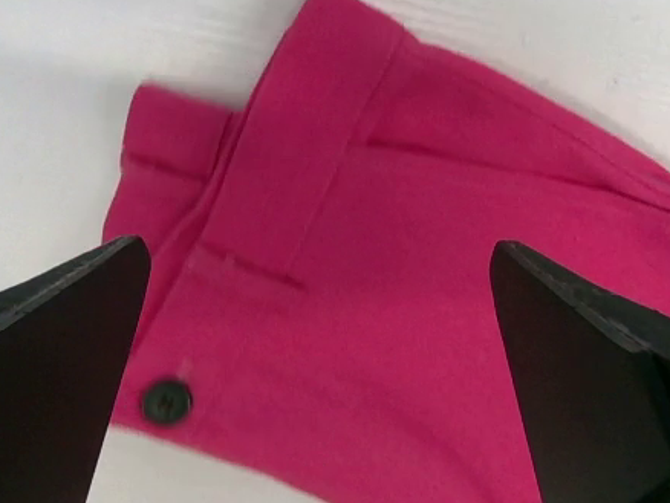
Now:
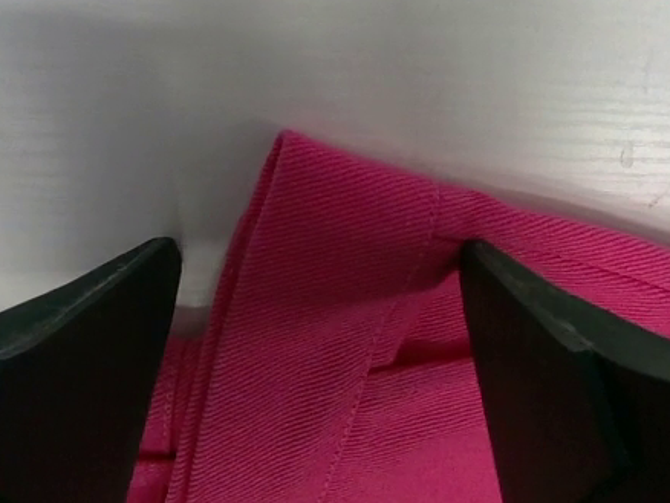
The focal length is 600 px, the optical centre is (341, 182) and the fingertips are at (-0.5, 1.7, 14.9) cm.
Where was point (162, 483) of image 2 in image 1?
[191, 200]
